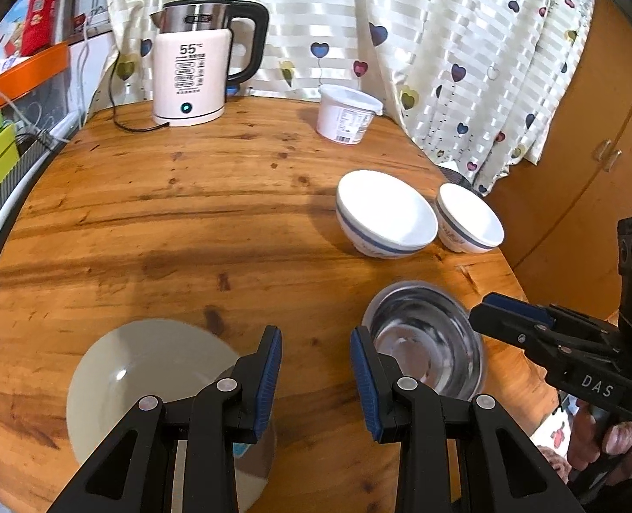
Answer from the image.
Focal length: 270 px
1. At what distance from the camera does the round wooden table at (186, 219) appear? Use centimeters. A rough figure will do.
About 26cm
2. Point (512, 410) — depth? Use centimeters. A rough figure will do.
About 20cm
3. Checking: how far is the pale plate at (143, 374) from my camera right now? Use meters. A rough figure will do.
About 0.15m
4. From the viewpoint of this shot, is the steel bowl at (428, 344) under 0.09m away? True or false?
False
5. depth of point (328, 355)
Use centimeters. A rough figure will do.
About 21cm
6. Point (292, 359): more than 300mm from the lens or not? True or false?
False
